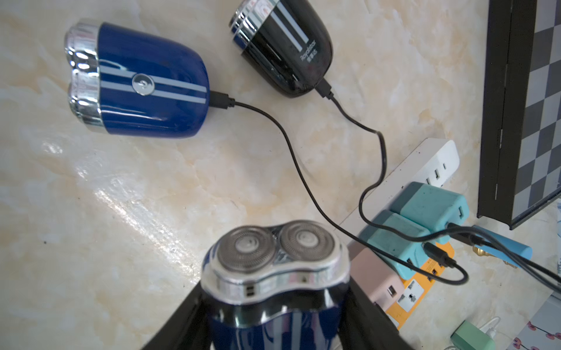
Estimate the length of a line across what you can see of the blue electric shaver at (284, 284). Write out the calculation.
Physical size: about 5.3 cm
Edge pixels: (200, 284), (348, 284)
Size in the image = 348 - 200 = 148 px
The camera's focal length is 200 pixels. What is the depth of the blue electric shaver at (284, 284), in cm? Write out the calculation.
Depth = focal length * physical size / size in the image = 200 * 5.3 / 148 = 7.2 cm
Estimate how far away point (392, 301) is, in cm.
15.3
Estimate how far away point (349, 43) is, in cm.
17.6
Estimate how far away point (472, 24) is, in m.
0.219
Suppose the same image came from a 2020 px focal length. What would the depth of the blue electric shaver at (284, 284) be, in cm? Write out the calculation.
Depth = focal length * physical size / size in the image = 2020 * 5.3 / 148 = 72.3 cm
